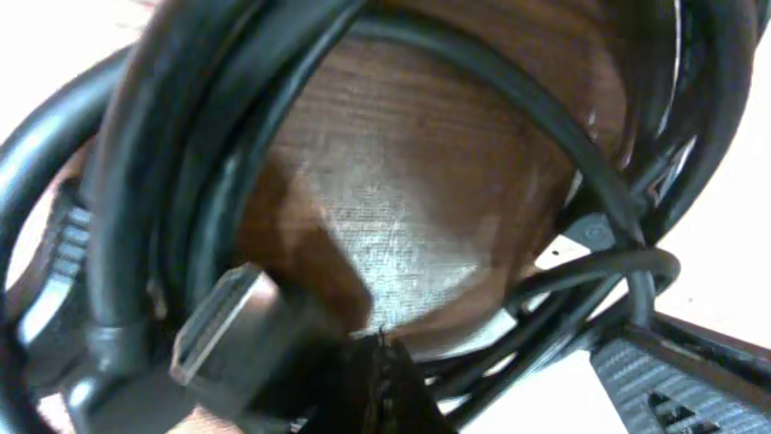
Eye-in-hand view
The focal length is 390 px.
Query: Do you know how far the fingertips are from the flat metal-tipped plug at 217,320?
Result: Approx. 46 mm
